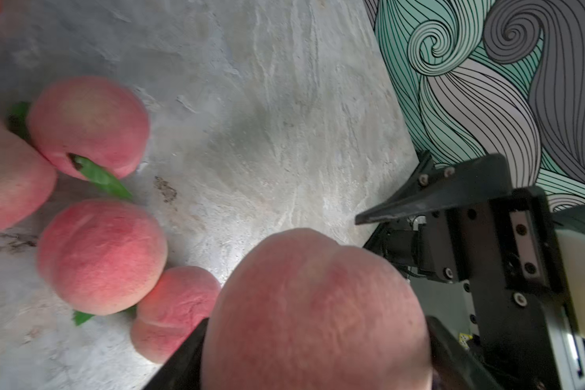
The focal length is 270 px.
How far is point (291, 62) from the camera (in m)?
0.410
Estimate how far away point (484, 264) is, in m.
0.171
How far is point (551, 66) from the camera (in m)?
0.502
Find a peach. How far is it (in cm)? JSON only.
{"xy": [315, 339], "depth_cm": 6.3}
